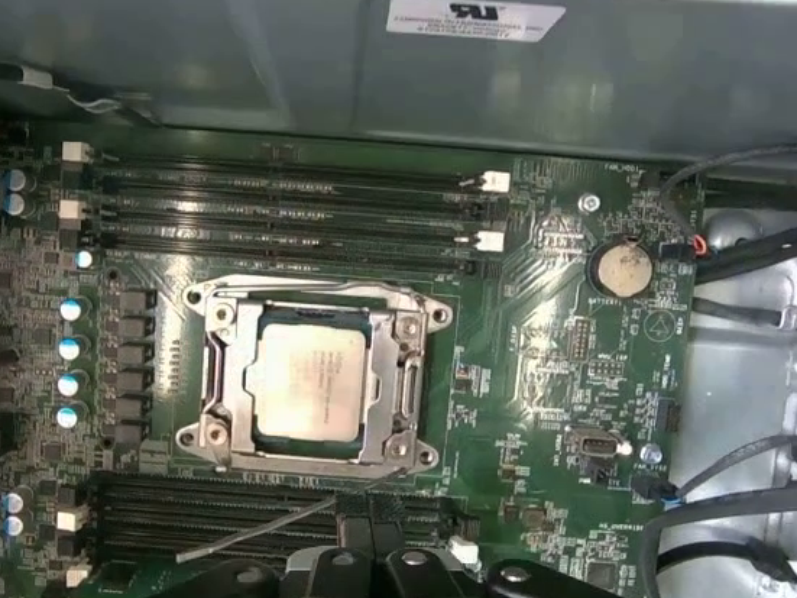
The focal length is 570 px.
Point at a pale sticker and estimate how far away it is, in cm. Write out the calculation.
Position in the image: (504, 20)
Edge pixels: (389, 12), (553, 24)
Apparent span = √((553 - 389)² + (24 - 12)²) = 164 px
Physical span ≈ 3.0 cm
Depth = focal length × physical span / apparent span = 570 × 3.0 / 164 = 10.4 cm
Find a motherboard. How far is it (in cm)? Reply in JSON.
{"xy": [224, 329], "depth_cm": 22.1}
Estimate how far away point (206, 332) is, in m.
0.219
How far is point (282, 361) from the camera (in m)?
0.217
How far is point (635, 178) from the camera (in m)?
0.217
